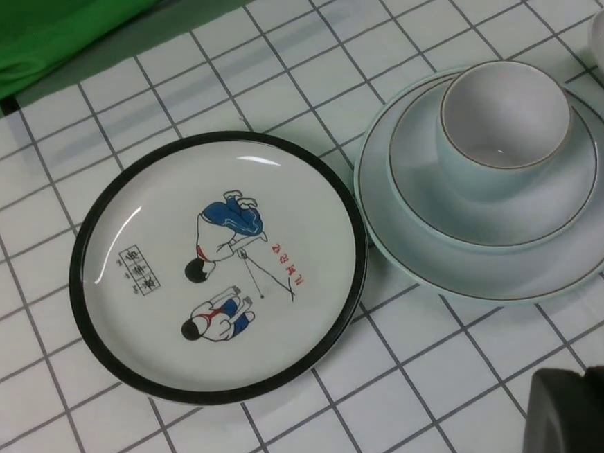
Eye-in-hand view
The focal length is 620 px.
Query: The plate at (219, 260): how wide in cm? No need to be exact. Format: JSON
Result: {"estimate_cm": 19}
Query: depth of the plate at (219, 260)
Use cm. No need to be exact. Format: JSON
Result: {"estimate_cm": 41}
